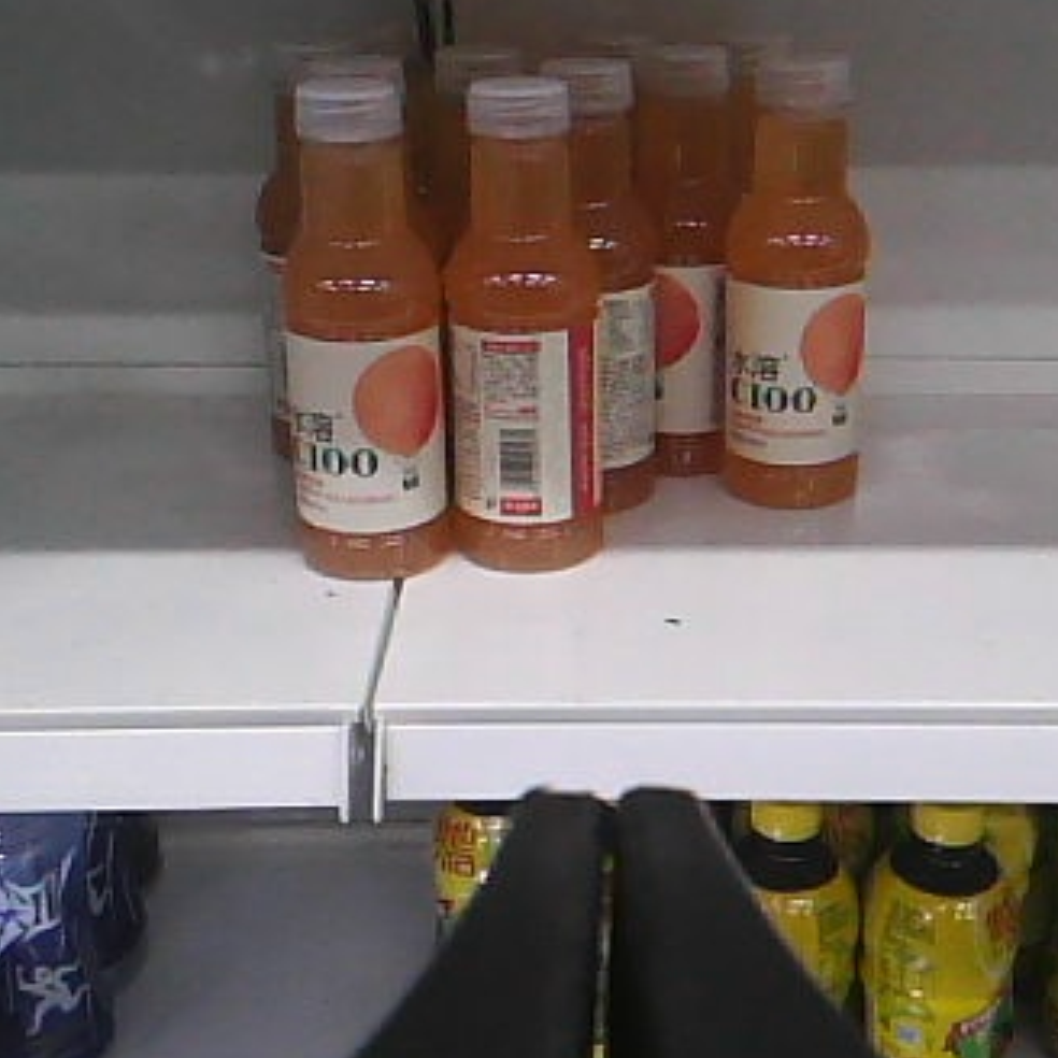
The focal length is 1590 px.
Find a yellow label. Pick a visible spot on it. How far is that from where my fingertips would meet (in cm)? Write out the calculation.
Where the fingertips would meet: pixel (608, 907), depth: about 12.0 cm
Yellow label: pixel (940, 953), depth: about 68.1 cm
Ahead = object depth - fingertip depth = 68.1 - 12.0 = 56.1 cm
Right of the fingertips: about 14.1 cm
Down from the fingertips: about 15.9 cm
Distance = sqrt(ahead^2 + right^2 + down^2) = sqrt(56.1^2 + 14.1^2 + 15.9^2) = 60.0 cm
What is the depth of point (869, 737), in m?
0.564
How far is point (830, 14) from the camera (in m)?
0.810
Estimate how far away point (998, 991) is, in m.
0.700
